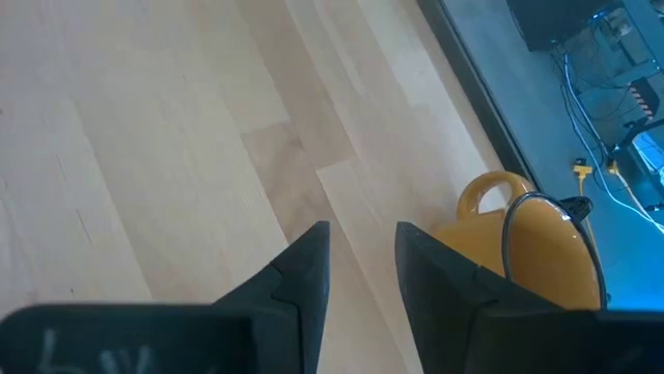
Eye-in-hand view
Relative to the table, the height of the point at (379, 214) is 0.00 metres.
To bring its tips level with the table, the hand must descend 0.14 metres.
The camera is 0.23 metres above the table.
